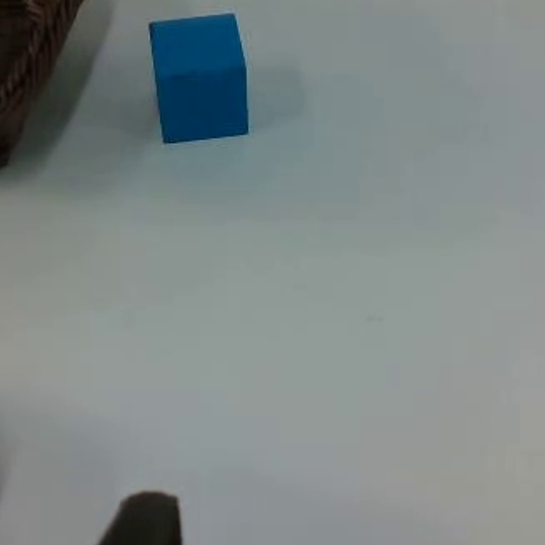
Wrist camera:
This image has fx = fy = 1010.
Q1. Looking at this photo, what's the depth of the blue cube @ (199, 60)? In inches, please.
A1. 21.7in.

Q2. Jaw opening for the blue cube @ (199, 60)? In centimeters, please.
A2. 4.9cm.

